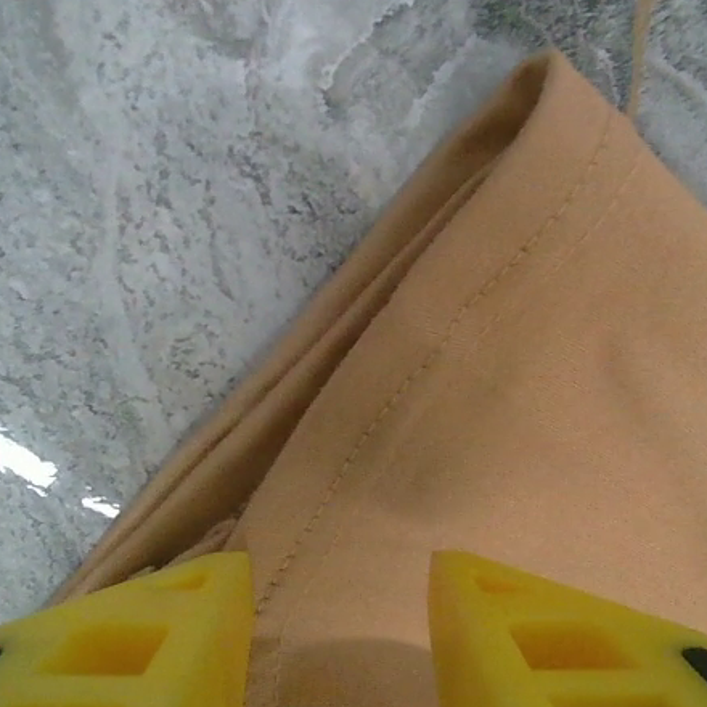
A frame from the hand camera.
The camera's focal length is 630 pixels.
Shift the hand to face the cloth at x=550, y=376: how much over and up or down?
right by 3.4 centimeters and up by 2.4 centimeters

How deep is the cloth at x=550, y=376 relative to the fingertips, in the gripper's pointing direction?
2.2 centimeters

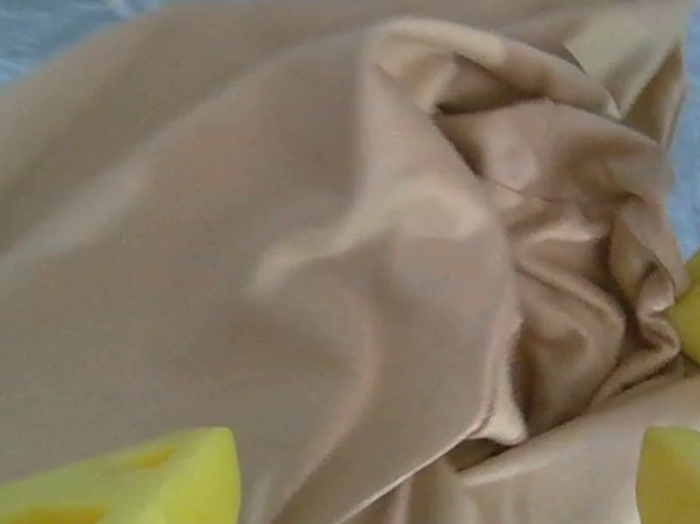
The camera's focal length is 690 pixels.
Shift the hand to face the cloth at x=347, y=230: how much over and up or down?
left by 1.8 centimeters and up by 0.9 centimeters

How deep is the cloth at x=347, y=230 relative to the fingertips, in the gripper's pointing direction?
5.2 centimeters

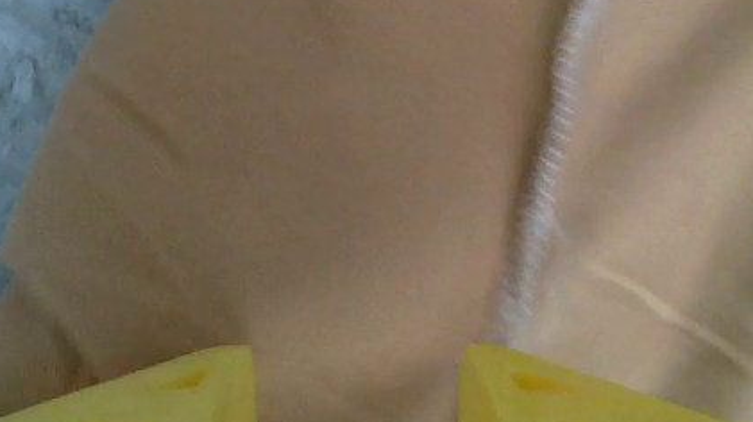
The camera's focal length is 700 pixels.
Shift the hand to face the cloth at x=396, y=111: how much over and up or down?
right by 0.6 centimeters and up by 2.3 centimeters

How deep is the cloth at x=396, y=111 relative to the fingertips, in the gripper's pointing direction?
3.7 centimeters

